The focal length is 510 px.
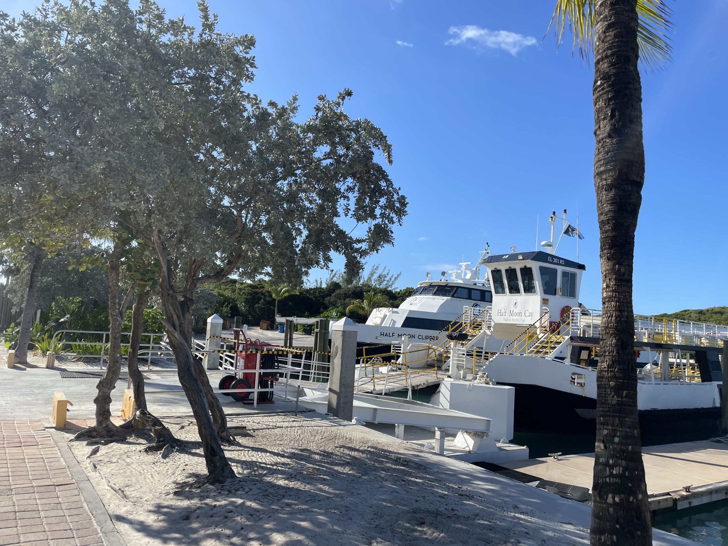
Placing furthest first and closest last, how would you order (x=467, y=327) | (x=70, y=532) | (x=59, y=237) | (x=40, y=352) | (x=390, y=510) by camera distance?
(x=467, y=327) → (x=40, y=352) → (x=59, y=237) → (x=390, y=510) → (x=70, y=532)

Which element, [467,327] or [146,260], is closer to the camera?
[146,260]

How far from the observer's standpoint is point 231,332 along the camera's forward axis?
37.1 meters

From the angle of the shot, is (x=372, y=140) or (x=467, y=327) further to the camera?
(x=467, y=327)

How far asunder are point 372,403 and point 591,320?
8967 mm

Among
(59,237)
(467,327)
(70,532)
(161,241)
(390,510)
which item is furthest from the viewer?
(467,327)

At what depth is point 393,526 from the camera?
16.5ft

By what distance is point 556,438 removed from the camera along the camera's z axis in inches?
655

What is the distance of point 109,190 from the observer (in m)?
6.22

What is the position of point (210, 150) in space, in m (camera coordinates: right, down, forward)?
(-2.29, -1.83, 7.56)

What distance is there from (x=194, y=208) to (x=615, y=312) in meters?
5.13

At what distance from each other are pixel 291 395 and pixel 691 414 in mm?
14356

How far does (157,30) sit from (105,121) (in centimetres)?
176

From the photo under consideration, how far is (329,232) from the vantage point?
8.67 m

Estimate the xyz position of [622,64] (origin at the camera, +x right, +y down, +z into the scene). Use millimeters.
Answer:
(2137, -1727, 4184)

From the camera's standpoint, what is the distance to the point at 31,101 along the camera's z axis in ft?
18.5

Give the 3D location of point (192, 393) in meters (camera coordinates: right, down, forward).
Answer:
(-2.14, 1.51, 6.31)

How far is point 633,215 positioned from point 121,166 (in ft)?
17.1

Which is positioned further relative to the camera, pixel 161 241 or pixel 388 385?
pixel 388 385

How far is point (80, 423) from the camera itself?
28.3ft

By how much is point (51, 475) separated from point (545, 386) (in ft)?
43.5

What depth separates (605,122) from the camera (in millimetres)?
4223

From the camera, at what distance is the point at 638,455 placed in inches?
151
